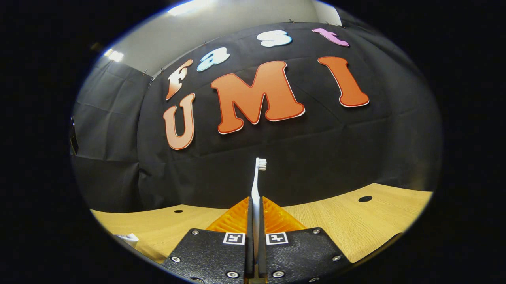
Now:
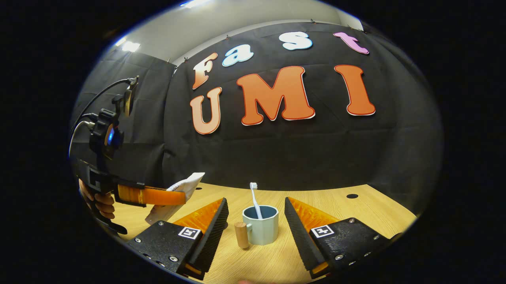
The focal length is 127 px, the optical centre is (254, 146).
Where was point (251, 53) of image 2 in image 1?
[227, 55]
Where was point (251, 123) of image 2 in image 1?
[229, 130]
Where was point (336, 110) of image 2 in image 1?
[328, 104]
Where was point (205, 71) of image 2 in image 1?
[179, 79]
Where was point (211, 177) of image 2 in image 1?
[191, 198]
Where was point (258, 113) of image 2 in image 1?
[237, 117]
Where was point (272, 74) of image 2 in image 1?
[250, 72]
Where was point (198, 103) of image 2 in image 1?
[171, 114]
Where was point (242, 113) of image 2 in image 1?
[218, 120]
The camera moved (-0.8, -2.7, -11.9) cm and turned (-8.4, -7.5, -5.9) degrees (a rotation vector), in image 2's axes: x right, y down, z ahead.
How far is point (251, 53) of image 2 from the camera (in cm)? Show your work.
Same point in image 1: (227, 55)
Lens distortion: too large to triangulate
Estimated depth ≈ 54.5 cm
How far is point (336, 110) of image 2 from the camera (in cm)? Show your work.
Same point in image 1: (328, 104)
Lens distortion: too large to triangulate
Estimated depth ≈ 44.2 cm
